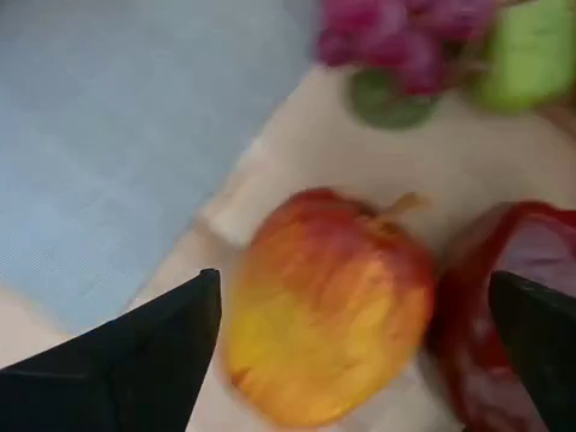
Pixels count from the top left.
How much is the distance from the yellow-red apple at (324, 306) to the dark red fruit at (558, 255)? Reply in plain English.
About 0.085 metres.
The yellow-red apple — how wide is it in reality? Reply in plain English.
roughly 0.080 metres
what is distance of the dark red fruit to the camera
Reply in plain English.
About 0.137 metres from the camera.
